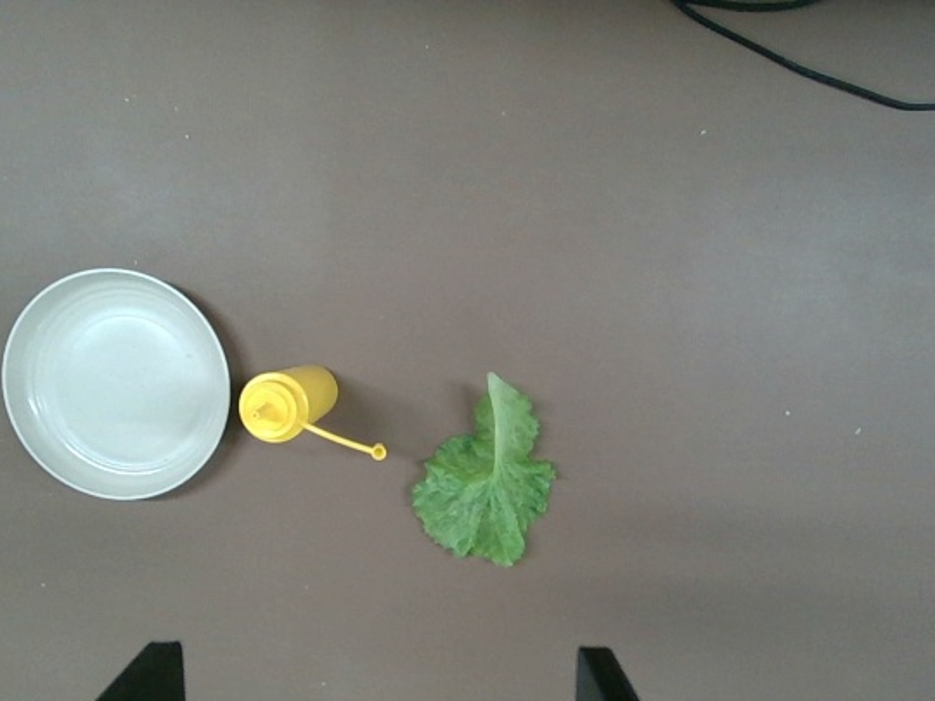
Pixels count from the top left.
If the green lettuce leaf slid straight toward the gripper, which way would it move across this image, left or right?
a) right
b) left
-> b)
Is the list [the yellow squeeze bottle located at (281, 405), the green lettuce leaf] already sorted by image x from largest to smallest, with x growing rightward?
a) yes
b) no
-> b)
